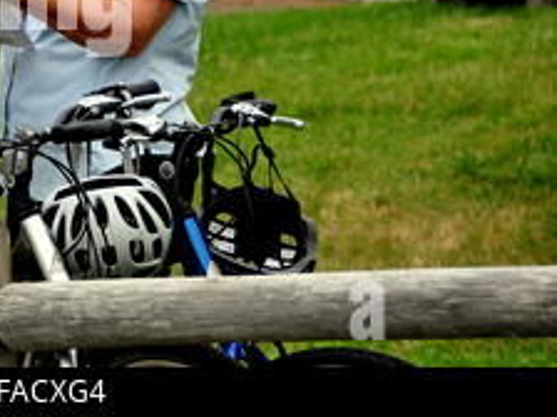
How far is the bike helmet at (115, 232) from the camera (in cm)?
839.8
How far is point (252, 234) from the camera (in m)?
8.594
